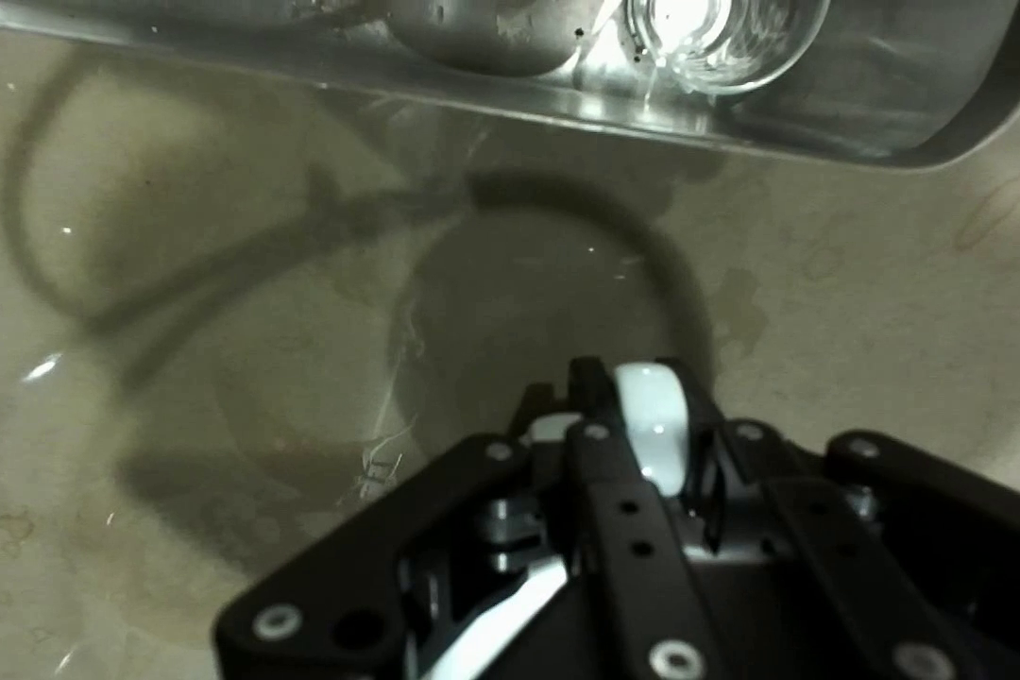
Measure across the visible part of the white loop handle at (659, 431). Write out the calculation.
Actual span ≈ 3.0 cm
Edge pixels: (645, 361), (672, 497)
Span in the image = √((672 - 645)² + (497 - 361)²) = 139 px
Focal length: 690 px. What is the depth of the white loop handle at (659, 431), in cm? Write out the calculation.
Depth = focal length × actual span / span in the image = 690 × 3.0 / 139 = 14.9 cm
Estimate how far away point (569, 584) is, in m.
0.093
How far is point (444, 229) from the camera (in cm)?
18.6
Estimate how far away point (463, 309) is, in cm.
19.4
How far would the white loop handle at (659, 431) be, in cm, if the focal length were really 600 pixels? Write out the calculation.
Depth = focal length × actual span / span in the image = 600 × 3.0 / 139 = 12.9 cm
